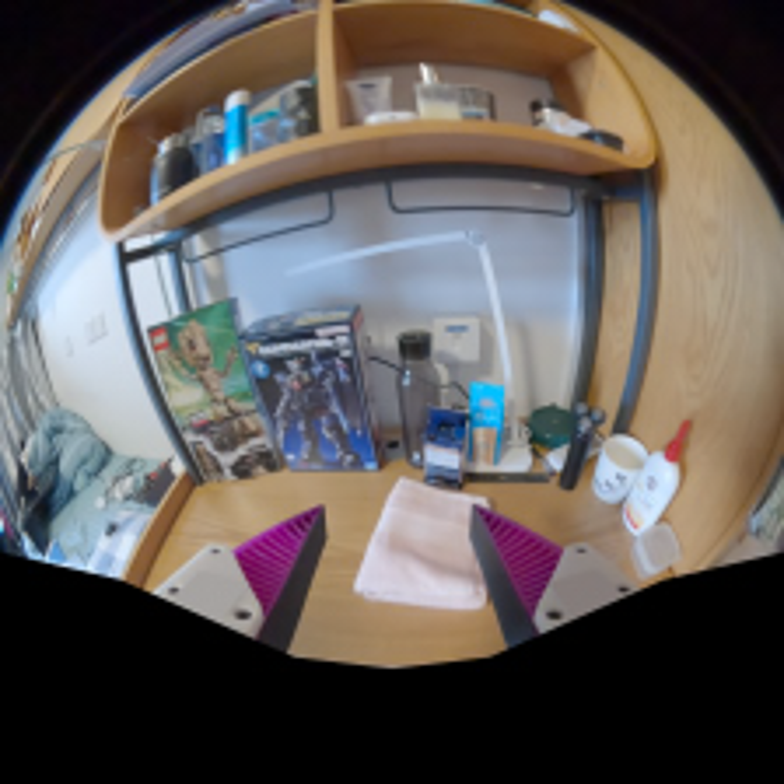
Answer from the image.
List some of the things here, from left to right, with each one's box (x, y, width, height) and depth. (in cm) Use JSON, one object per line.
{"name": "robot model kit box", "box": [147, 298, 133, 185], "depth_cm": 51.4}
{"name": "robot model kit box", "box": [242, 304, 140, 168], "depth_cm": 46.9}
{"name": "white desk lamp", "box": [287, 231, 245, 241], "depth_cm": 54.4}
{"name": "pink folded towel", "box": [354, 480, 136, 129], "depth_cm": 36.1}
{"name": "dark transparent water bottle", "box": [396, 329, 45, 140], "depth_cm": 49.6}
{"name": "blue small box", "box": [424, 406, 45, 84], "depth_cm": 48.9}
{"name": "dark green round container", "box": [528, 406, 46, 42], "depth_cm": 58.2}
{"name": "white mug", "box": [592, 434, 56, 70], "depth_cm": 38.9}

